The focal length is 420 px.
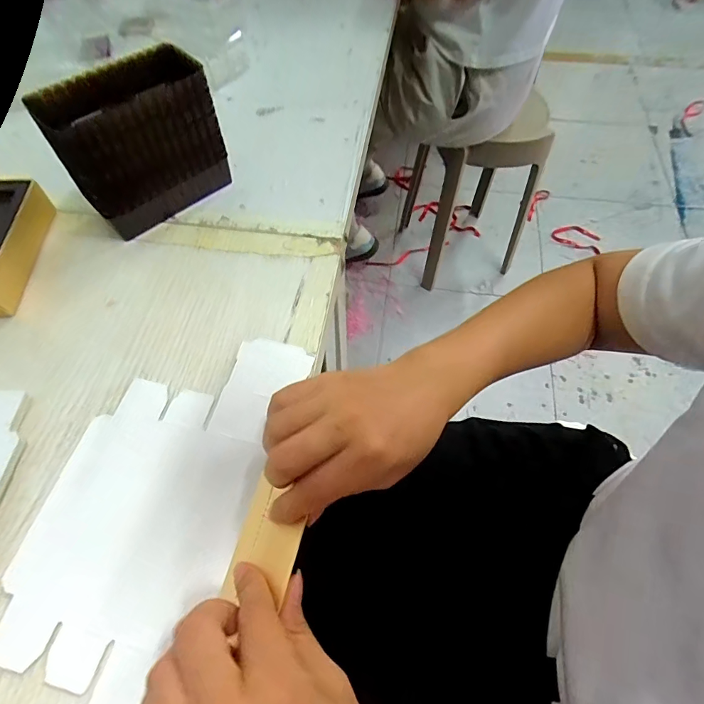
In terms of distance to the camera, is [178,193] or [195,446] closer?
[195,446]

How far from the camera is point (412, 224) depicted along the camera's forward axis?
4.465 feet

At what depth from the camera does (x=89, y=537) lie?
0.23 meters

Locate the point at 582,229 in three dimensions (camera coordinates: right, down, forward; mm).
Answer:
(753, -400, 1372)

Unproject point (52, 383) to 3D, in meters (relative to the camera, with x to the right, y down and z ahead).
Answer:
(-0.204, 0.022, 0.286)

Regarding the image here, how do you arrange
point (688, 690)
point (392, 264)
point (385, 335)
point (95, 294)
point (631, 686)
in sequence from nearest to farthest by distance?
point (688, 690), point (631, 686), point (95, 294), point (385, 335), point (392, 264)

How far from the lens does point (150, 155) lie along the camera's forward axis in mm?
313

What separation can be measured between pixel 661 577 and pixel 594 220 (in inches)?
56.76

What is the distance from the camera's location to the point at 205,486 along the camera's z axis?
0.822ft

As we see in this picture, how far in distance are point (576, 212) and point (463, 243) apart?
0.41 meters

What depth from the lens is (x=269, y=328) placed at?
302 mm

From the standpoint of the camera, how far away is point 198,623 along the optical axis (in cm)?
17.2

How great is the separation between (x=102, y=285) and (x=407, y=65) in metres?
0.74

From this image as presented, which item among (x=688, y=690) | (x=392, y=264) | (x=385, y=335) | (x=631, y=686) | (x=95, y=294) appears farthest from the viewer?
(x=392, y=264)

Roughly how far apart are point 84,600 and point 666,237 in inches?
70.89

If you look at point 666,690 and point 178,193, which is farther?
point 178,193

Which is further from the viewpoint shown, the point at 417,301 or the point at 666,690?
the point at 417,301

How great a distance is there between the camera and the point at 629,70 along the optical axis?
71.46 inches

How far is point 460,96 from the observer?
2.500ft

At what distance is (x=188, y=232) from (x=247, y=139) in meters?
0.18

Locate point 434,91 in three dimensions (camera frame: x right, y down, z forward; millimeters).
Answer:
(152, -480, 774)

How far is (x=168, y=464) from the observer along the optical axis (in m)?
0.26

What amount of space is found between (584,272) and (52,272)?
1.373ft
